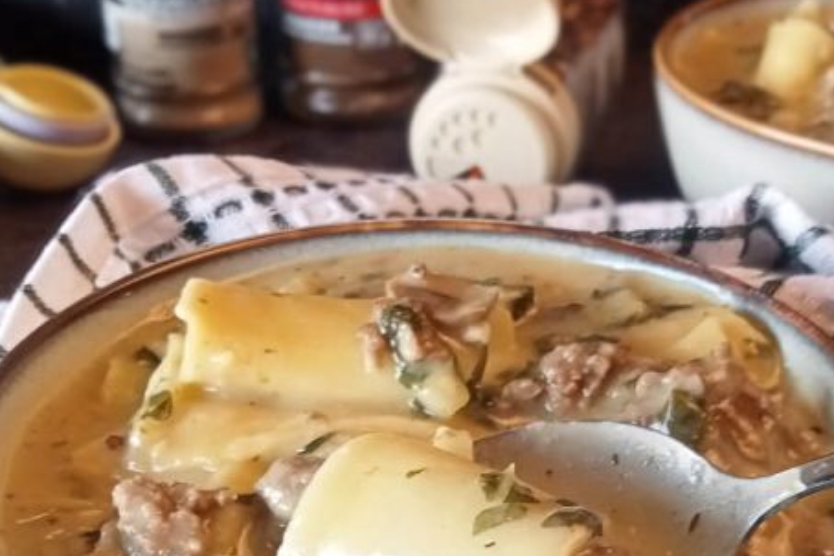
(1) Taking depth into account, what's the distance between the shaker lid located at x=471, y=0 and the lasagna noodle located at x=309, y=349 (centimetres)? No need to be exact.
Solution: 19 centimetres.
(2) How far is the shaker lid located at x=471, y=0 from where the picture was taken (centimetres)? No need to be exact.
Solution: 65 centimetres.
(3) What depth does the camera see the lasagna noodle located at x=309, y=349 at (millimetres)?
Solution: 485 millimetres.
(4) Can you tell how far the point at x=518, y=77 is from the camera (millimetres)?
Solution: 639 millimetres.
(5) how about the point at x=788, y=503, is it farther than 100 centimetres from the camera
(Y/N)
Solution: N.
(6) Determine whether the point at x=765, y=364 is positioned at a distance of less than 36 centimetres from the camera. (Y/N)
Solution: N.
